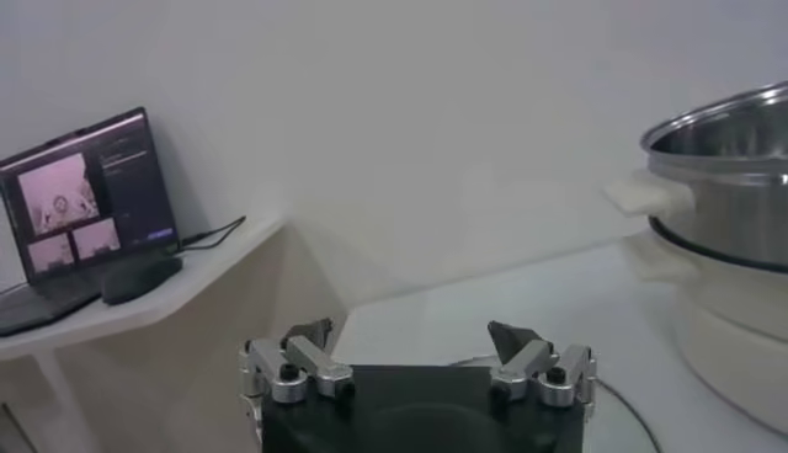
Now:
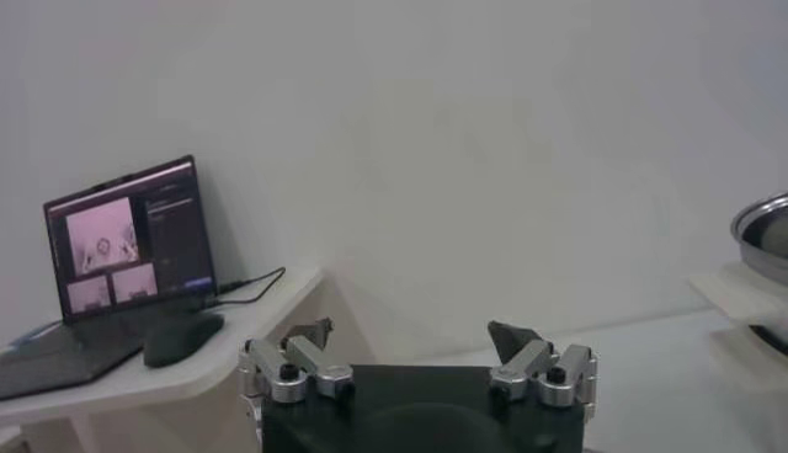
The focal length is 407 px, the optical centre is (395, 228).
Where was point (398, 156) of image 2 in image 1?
[350, 100]
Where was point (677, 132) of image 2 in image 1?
[615, 66]
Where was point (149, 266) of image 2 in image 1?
[109, 221]
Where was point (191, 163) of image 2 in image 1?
[143, 114]
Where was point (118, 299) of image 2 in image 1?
[81, 256]
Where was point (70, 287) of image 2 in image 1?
[31, 247]
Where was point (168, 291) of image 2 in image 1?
[130, 244]
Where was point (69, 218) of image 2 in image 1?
[22, 177]
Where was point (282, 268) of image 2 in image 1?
[243, 217]
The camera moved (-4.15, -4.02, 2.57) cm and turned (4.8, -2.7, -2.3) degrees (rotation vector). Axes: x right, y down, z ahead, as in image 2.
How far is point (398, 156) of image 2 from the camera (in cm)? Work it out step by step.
Same point in image 1: (350, 100)
Lens distortion: small
Without the rotation = (350, 100) rotated by (-4.8, 2.7, 2.3) degrees = (374, 136)
Disparity in x = 374 - 398 = -24 px
Pixels from centre = 374 - 395 = -21 px
Depth = (focal length * move right - pixels from centre * move ahead) / disparity = (407 * (-4.15) - (-21) * 2.57) / (-24) = (-1689.05 - (-53.97)) / (-24) = -1635.08 / (-24) = 68.1 cm
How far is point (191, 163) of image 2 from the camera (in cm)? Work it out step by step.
Same point in image 1: (143, 114)
Lens distortion: small
Without the rotation = (143, 114) rotated by (-4.8, 2.7, 2.3) degrees = (177, 143)
Disparity in y = 143 - 163 = -20 px
Pixels from centre = 143 - 228 = -85 px
Depth = (focal length * move down - pixels from centre * move ahead) / disparity = (407 * (-4.02) - (-85) * 2.57) / (-20) = (-1636.14 - (-218.45)) / (-20) = -1417.69 / (-20) = 70.9 cm
